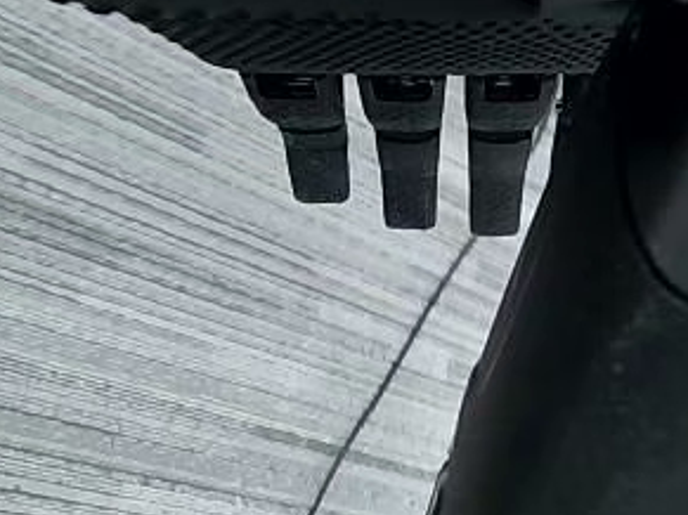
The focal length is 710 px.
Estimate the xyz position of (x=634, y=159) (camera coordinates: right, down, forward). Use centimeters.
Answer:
(2.2, -0.7, 5.1)

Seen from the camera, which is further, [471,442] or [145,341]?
[145,341]

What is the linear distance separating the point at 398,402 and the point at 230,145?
28.9 cm

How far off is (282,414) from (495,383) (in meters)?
0.612

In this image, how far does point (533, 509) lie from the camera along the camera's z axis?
0.214 feet

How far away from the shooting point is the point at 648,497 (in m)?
0.060

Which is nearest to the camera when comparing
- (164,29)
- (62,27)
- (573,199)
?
(573,199)

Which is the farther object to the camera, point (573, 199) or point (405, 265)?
point (405, 265)

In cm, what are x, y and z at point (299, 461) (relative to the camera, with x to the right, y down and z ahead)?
(-3.5, 17.9, 67.2)

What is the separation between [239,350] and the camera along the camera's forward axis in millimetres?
645

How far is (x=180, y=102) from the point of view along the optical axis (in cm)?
61.8

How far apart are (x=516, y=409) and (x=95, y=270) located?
0.570 meters

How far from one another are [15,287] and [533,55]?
1.831 ft

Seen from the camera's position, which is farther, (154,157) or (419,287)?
(419,287)

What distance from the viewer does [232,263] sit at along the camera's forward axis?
64.1 centimetres

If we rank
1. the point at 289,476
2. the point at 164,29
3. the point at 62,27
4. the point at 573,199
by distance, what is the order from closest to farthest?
the point at 573,199, the point at 164,29, the point at 62,27, the point at 289,476

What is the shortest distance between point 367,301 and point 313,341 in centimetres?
6.4

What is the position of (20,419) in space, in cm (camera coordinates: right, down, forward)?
(-22.6, 11.4, 58.3)

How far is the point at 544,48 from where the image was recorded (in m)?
0.078

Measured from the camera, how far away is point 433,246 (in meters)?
0.729

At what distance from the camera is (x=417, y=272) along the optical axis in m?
0.720

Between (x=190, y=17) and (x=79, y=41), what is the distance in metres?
0.559

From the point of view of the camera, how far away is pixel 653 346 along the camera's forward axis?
5.2 centimetres
